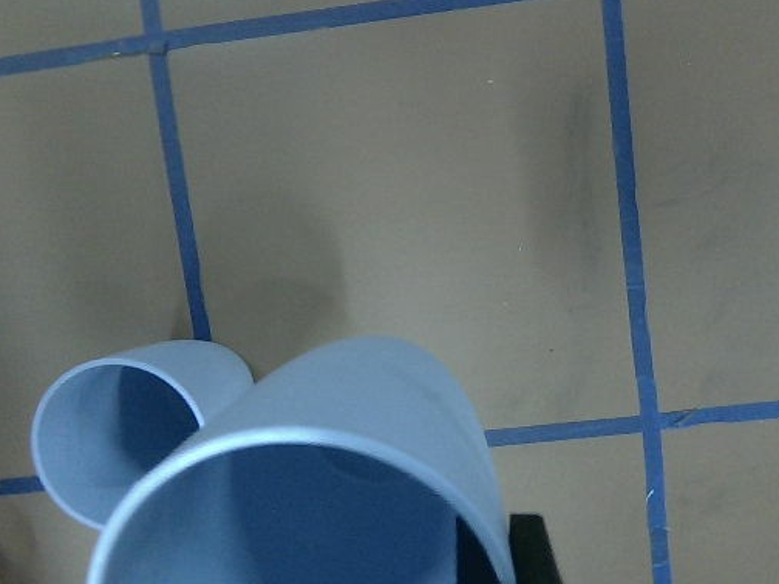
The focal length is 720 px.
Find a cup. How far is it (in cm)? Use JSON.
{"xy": [119, 411], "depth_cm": 36.6}
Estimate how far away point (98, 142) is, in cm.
39.6
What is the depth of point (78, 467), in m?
0.328
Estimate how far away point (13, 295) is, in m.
0.411
